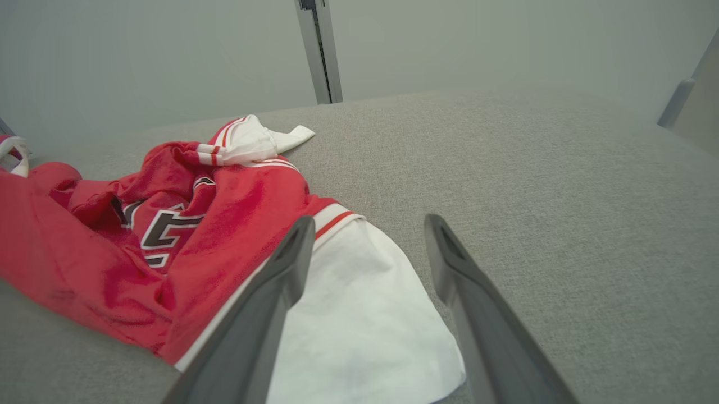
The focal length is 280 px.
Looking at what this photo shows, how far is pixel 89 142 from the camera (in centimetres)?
43.1

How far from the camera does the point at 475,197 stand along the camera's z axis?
0.756 feet

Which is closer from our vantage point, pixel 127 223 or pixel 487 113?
pixel 127 223

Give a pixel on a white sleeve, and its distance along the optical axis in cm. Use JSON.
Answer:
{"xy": [360, 326], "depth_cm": 16.2}

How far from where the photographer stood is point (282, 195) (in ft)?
0.64

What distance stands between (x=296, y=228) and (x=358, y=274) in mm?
89

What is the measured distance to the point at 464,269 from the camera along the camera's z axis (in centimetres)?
8.0

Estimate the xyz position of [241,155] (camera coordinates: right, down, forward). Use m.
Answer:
(-0.102, -0.040, 0.240)

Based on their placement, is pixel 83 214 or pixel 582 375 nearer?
pixel 582 375

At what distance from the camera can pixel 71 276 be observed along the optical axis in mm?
159

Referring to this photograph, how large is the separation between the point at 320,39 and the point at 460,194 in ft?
2.10

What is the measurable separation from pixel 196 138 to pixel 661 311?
479mm

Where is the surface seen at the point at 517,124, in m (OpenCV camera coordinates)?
(0.183, -0.089, 0.316)

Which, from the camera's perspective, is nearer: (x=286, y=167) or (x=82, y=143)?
(x=286, y=167)

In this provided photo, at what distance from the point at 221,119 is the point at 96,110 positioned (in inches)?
26.00

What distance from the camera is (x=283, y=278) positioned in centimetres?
7.9

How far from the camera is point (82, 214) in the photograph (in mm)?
190

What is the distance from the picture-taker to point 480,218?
8.41 inches
